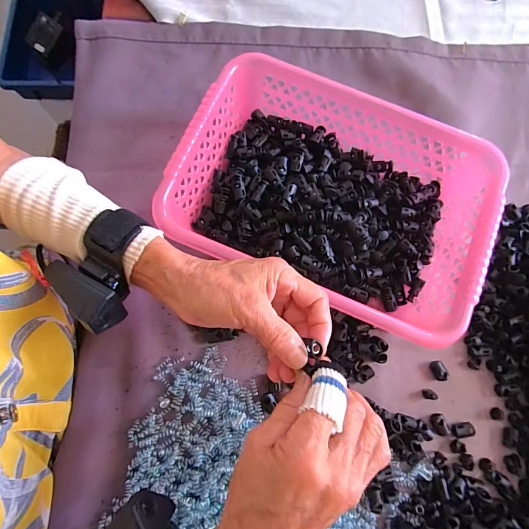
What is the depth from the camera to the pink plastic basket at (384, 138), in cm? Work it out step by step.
Edges: (183, 135), (491, 257)
Physical span parallel to the image plane: about 35.1 cm
Span in pixels = sqrt((491 - 183)^2 + (257 - 135)^2) = 331 px
Focal length: about 340 px
Depth = focal length * physical span / span in pixels = 340 * 35.1 / 331 = 36.1 cm
